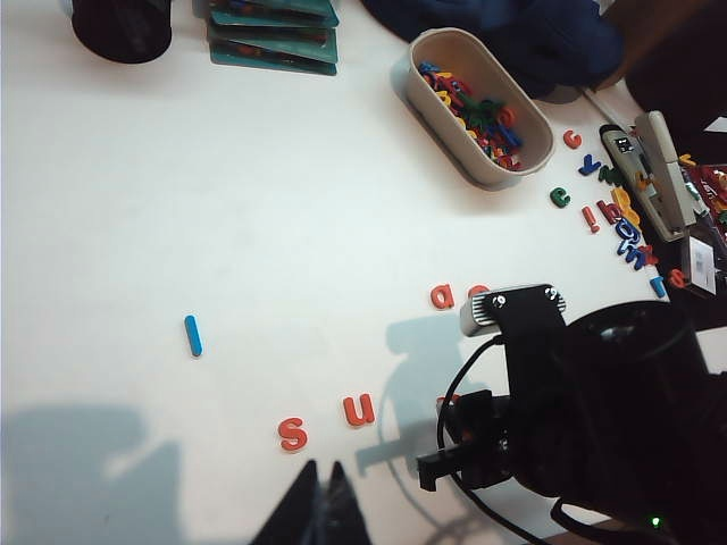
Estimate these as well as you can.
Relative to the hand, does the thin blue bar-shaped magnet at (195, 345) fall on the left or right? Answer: Left
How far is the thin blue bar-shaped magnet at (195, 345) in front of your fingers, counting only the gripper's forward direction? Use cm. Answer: 25.2 cm
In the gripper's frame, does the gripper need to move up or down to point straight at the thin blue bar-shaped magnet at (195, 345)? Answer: Down
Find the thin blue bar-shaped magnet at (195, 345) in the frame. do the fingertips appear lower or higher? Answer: Lower
